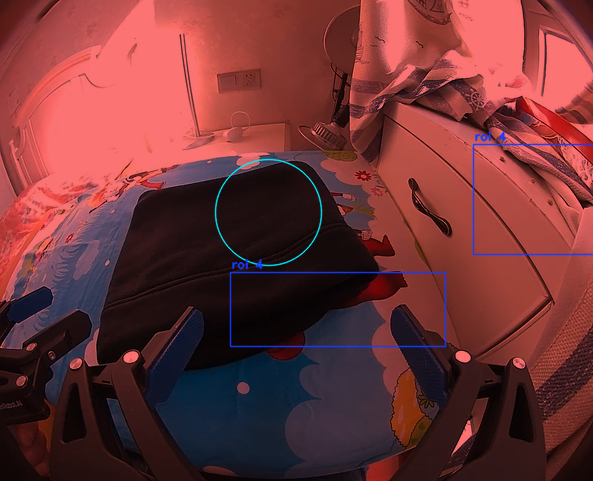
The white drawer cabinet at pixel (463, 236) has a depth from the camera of 21.2cm.
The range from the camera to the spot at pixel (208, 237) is 24.3cm.
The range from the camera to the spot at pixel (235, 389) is 18.8cm.
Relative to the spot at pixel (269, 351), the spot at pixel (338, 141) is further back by 39.2cm.
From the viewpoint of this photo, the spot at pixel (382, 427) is 15.5cm away.
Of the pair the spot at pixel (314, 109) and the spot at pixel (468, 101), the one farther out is the spot at pixel (314, 109).
